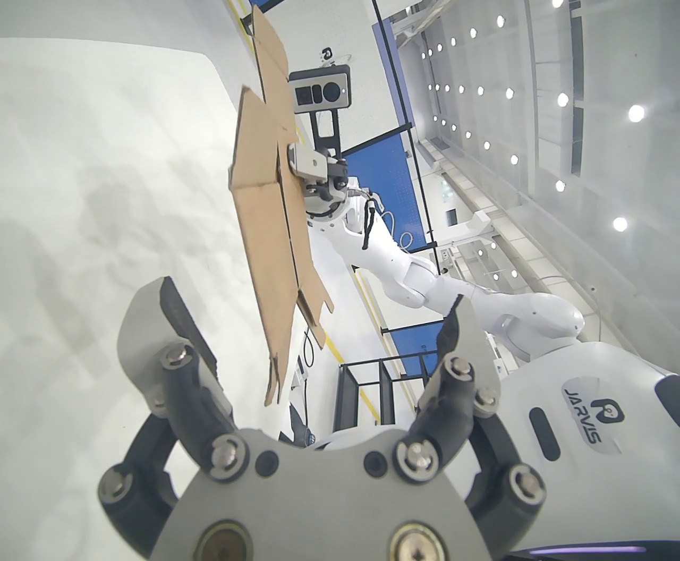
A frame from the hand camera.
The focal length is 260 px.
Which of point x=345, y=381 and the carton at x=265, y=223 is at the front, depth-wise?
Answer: The carton at x=265, y=223 is in front.
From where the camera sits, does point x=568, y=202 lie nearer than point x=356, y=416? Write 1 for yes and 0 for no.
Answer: 0
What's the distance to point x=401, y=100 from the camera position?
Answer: Estimated at 2.29 m.
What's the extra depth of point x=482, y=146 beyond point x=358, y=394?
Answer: Just about 3.06 m.
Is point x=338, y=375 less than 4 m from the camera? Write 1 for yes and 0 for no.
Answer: 1
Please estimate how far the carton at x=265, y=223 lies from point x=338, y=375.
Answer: Approximately 2.27 m.
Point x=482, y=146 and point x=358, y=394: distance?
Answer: Best guess: 6.00 m.
